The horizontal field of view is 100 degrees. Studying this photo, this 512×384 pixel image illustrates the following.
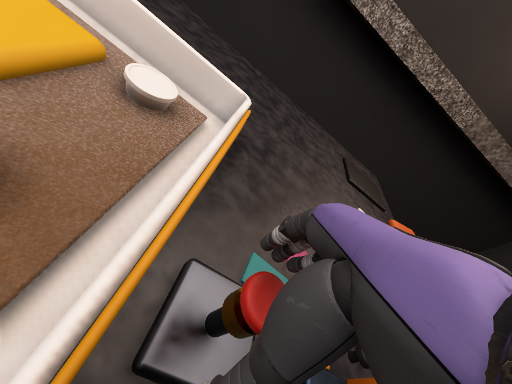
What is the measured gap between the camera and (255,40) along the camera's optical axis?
1165mm

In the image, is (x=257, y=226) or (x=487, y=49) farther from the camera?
(x=487, y=49)

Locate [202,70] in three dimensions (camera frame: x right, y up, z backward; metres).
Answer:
(-0.120, 0.271, -0.484)

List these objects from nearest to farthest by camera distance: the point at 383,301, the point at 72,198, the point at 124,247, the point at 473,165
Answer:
the point at 383,301 < the point at 124,247 < the point at 72,198 < the point at 473,165

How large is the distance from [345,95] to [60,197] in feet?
4.459

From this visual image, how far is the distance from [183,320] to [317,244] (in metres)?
0.197

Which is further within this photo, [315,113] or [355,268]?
[315,113]

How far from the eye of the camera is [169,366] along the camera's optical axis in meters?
0.201

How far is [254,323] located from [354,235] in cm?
12.6

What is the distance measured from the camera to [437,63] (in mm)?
988

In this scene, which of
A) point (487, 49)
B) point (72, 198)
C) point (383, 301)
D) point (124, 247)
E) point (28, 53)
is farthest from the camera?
point (487, 49)

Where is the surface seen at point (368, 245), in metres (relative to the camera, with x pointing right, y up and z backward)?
(0.038, -0.018, -0.073)

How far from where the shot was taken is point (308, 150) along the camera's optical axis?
836mm

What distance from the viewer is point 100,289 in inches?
5.73

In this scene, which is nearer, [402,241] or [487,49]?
[402,241]

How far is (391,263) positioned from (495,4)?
153.4 cm

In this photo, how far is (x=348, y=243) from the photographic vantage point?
8.2cm

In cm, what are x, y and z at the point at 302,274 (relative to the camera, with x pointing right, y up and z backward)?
(1.8, -3.2, -8.3)

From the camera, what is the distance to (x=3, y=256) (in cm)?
17.9

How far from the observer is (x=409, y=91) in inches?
45.93

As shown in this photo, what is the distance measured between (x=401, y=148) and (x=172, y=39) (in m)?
1.410

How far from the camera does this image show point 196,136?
45.4 cm

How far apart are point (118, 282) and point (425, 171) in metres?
1.753
